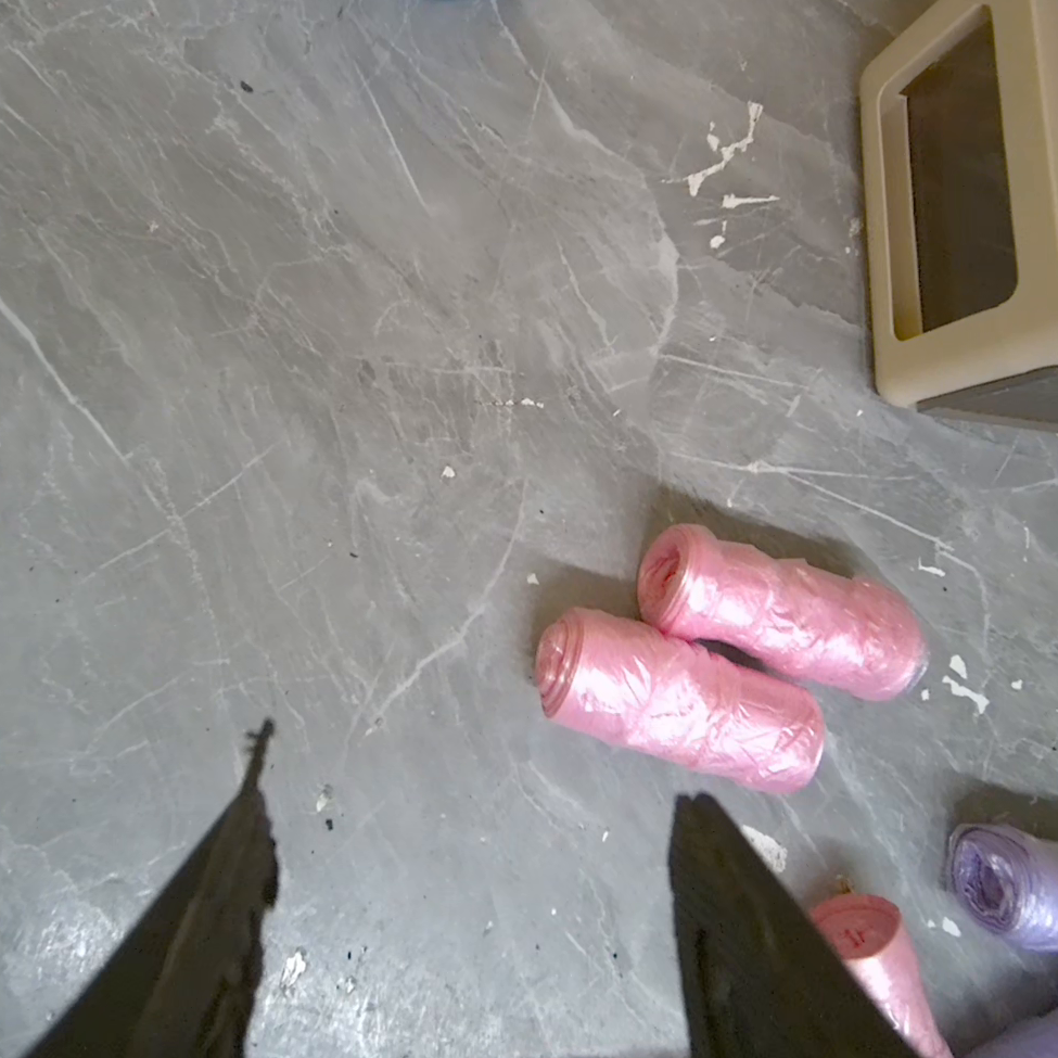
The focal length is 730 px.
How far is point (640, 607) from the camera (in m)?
0.276
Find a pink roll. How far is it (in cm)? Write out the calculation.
Location: (626, 684)
Edges: (538, 649), (820, 758)
Span in pixels = √((820 - 538)² + (758 - 649)²) = 302 px
Actual span ≈ 10.3 cm
Distance = focal length × actual span / span in pixels = 730 × 10.3 / 302 = 24.9 cm
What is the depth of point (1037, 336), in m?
0.252
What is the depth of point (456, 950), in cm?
24.9
